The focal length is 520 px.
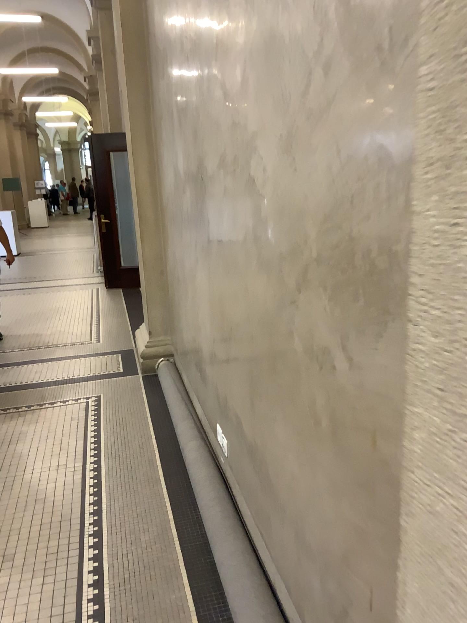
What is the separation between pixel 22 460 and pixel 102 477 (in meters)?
0.56

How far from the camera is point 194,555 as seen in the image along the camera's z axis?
215 cm

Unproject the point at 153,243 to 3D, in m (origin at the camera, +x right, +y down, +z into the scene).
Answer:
(-0.66, -0.54, 4.22)

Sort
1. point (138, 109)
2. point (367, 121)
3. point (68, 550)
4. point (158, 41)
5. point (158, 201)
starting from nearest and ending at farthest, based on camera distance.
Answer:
point (367, 121) → point (68, 550) → point (158, 41) → point (158, 201) → point (138, 109)

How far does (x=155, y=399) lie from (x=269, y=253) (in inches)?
97.3

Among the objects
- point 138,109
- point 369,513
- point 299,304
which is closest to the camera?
point 369,513

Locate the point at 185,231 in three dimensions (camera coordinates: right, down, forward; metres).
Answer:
(-0.28, -0.44, 2.93)

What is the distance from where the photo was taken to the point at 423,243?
18.5 inches

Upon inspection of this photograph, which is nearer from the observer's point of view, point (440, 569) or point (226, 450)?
point (440, 569)

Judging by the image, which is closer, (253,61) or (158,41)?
(253,61)

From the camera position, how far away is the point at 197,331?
110 inches

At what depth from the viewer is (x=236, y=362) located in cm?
203

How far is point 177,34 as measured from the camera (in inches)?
98.0

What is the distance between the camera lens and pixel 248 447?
1.98 meters

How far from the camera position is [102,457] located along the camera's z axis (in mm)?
2955

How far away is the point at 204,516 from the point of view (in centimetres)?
226

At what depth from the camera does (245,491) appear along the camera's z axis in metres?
2.12

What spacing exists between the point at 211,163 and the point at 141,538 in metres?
1.63

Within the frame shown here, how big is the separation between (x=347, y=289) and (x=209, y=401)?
5.81 ft

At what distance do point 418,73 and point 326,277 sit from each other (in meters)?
0.68

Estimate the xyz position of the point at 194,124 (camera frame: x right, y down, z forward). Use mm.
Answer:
(-179, -834, 2336)

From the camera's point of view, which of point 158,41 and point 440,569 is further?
point 158,41

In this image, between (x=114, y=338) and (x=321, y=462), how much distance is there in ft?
12.9
